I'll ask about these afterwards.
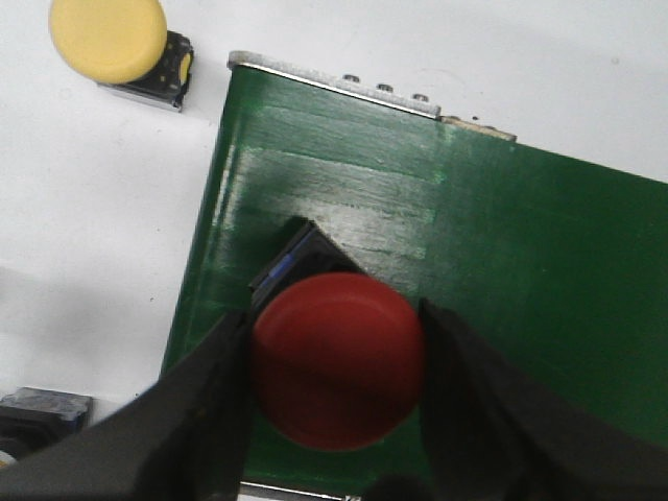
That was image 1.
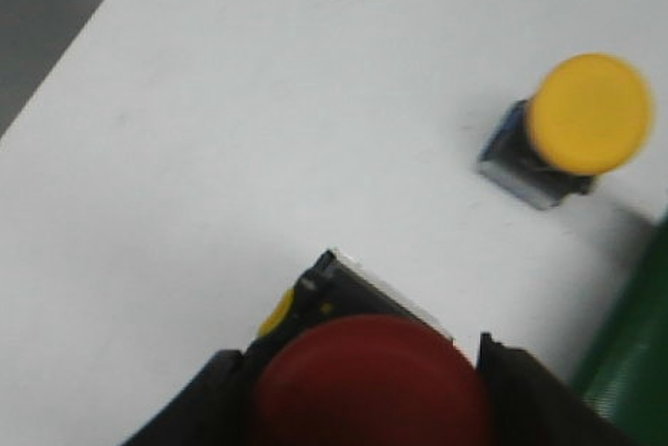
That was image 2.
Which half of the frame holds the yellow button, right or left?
right

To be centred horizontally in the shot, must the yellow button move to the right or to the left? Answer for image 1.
right

